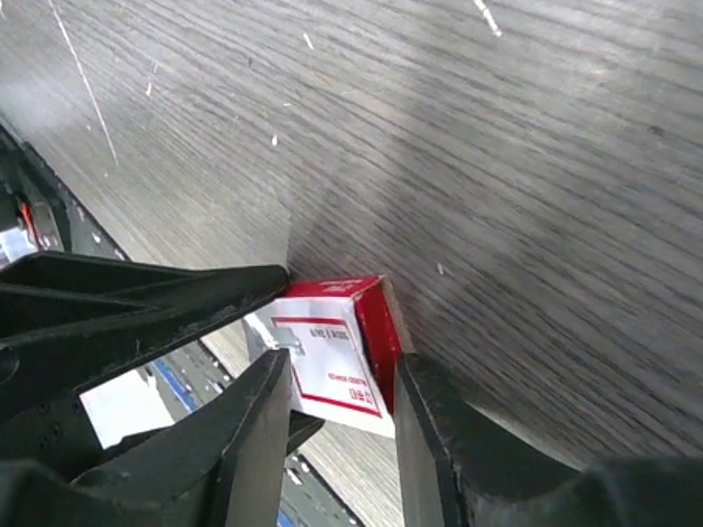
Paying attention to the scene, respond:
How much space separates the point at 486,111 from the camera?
4.08 inches

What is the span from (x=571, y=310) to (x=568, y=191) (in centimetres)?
2.1

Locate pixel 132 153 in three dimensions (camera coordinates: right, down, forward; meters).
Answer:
(-0.090, -0.046, 0.254)

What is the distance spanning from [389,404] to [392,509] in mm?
58

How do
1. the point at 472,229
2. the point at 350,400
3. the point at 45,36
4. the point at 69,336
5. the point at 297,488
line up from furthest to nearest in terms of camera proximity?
the point at 45,36, the point at 297,488, the point at 350,400, the point at 69,336, the point at 472,229

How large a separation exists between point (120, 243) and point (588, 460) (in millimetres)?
276

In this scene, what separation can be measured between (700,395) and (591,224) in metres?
0.031

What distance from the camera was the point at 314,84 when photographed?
13.8 cm

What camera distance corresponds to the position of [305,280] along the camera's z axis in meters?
0.176

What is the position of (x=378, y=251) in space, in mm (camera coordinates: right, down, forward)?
(6, -3, 143)

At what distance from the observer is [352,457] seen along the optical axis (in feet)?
0.652

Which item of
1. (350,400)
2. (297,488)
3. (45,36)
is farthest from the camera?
(45,36)

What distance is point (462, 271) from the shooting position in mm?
123

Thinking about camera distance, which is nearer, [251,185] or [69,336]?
[69,336]

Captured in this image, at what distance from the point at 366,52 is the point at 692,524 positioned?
10.6cm

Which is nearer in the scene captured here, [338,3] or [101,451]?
[338,3]

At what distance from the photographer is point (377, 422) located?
15.6cm

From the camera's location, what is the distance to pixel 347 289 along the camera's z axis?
0.489 ft

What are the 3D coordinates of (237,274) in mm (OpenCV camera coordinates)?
(-32, 3, 173)

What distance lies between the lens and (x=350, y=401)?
16.2 cm

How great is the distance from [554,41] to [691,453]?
68mm

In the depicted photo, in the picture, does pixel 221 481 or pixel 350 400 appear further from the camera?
pixel 350 400

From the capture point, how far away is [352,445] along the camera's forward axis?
0.195 m
